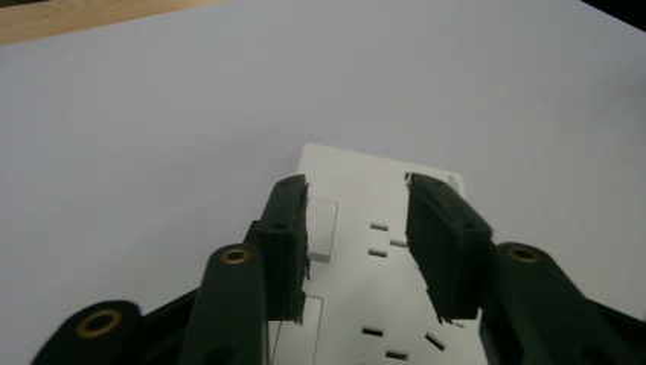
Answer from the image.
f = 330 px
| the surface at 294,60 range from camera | 253 mm |
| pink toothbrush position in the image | no pink toothbrush in view |
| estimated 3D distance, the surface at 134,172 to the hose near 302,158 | hose not found |
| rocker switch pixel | 322,230 |
